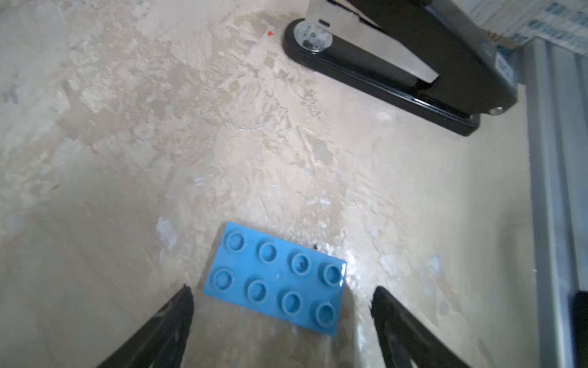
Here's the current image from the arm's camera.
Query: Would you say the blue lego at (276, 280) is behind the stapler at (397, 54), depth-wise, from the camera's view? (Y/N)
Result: N
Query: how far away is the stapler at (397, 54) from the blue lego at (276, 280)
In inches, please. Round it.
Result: Approximately 6 in.
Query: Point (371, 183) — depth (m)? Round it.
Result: Somewhere near 0.13 m.
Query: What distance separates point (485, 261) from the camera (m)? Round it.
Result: That's 0.12 m.
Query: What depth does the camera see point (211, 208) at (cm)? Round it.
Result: Its depth is about 11 cm.
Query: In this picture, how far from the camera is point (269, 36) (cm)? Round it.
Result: I'd estimate 16 cm.
